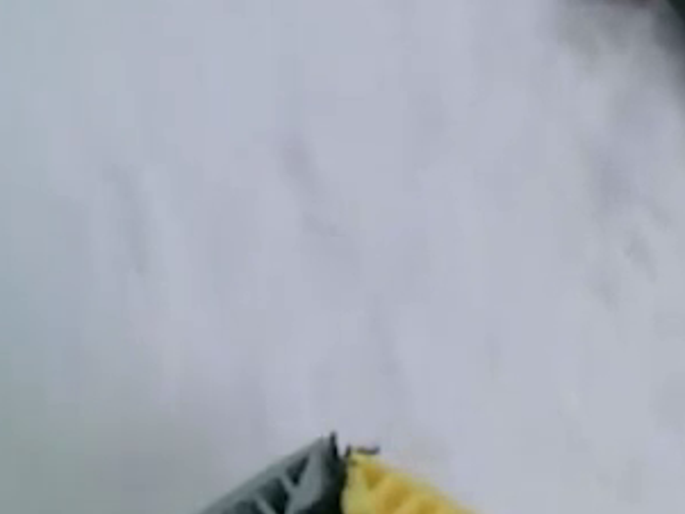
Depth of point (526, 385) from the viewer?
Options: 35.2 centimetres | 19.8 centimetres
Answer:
19.8 centimetres
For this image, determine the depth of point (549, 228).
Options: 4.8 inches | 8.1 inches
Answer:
8.1 inches
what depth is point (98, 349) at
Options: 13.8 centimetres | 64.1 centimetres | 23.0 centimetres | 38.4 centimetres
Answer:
23.0 centimetres
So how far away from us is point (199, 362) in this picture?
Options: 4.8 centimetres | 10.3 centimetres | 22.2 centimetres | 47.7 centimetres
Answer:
22.2 centimetres
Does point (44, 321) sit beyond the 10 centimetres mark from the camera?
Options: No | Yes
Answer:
Yes
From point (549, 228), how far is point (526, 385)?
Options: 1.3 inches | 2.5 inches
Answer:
1.3 inches
